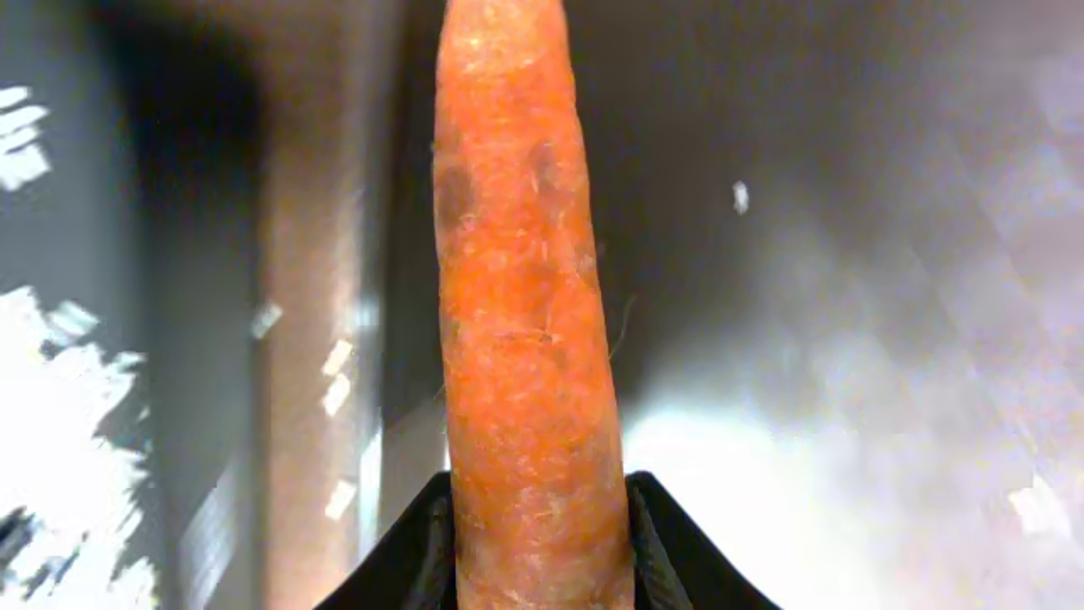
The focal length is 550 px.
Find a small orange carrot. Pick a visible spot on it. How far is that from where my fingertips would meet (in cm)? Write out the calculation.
Where the fingertips would meet: pixel (540, 500), depth: about 9.5 cm
Small orange carrot: pixel (517, 305), depth: about 7.4 cm
Ahead = object depth - fingertip depth = 7.4 - 9.5 = -2.1 cm
Right of the fingertips: about -0.3 cm
Down from the fingertips: about -3.4 cm
Total distance = sqrt(ahead^2 + right^2 + down^2) = sqrt((-2.1)^2 + (-0.3)^2 + (-3.4)^2) = 4.0 cm
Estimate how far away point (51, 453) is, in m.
0.115
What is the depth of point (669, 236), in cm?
9.4
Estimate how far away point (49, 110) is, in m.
0.090
